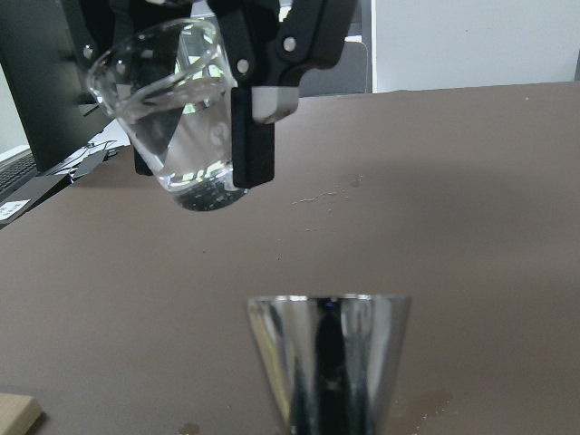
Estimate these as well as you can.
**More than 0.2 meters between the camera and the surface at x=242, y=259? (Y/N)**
Y

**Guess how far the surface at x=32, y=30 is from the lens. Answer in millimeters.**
734 millimeters.

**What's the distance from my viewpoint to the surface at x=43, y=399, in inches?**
The depth is 13.1 inches.

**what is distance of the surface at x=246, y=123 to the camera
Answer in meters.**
Estimated at 0.146 meters.

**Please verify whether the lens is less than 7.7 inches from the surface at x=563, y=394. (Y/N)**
N

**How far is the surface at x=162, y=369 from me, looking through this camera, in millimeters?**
It's roughly 347 millimeters from the lens.

